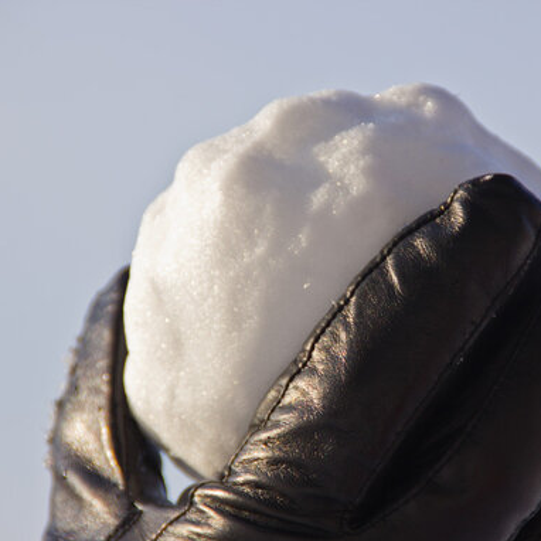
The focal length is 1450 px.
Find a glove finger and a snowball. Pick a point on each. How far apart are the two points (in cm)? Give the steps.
Glove finger: at (383, 354), depth: about 29.4 cm
Snowball: at (278, 247), depth: about 30.4 cm
Offset in the image plane: about 3.1 cm
Depth offset = 30.4 - 29.4 = 1.0 cm
Straight-line distance = sqrt(offset in the image plane^2 + depth offset^2) = sqrt(3.1^2 + 1.0^2) = 3.3 cm
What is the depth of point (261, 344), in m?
0.30
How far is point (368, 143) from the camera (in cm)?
31.4
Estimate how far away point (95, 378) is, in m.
0.34
